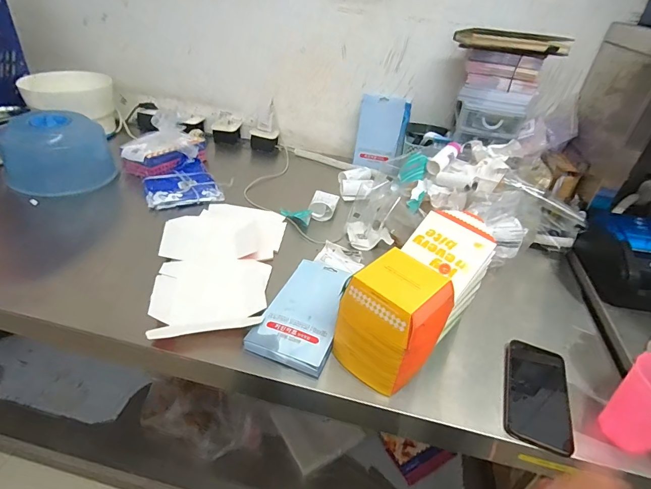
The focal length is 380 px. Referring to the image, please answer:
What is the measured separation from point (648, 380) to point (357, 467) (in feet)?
2.608

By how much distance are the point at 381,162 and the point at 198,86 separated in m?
0.619

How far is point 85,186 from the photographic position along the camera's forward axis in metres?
0.902

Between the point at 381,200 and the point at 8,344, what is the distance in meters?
1.258

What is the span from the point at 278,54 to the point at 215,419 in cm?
101.0

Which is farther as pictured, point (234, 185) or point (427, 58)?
point (234, 185)

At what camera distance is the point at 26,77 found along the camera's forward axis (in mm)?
1049

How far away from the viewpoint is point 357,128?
3.502ft

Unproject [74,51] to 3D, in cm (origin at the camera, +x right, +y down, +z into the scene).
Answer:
(-77.5, -59.5, 117.7)

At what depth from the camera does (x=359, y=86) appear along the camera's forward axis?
1055 mm

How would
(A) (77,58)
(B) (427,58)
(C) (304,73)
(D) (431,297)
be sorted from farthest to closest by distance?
(A) (77,58) > (C) (304,73) > (B) (427,58) > (D) (431,297)

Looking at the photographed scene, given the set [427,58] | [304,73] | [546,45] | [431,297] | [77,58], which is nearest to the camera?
[431,297]

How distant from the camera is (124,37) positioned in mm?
1126

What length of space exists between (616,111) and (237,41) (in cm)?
93.8

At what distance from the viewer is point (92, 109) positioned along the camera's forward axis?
1.057 meters

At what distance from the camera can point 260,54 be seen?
108.2 cm

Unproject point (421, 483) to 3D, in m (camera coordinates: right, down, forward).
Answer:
(0.252, 0.630, 1.004)

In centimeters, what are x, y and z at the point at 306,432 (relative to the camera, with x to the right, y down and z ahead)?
(-5.2, 50.8, 102.9)

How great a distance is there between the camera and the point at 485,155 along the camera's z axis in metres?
0.756

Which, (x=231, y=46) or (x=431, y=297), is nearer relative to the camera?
(x=431, y=297)

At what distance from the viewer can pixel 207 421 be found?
1023 mm

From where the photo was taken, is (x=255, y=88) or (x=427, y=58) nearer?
(x=427, y=58)

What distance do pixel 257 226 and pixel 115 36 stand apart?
0.812 m
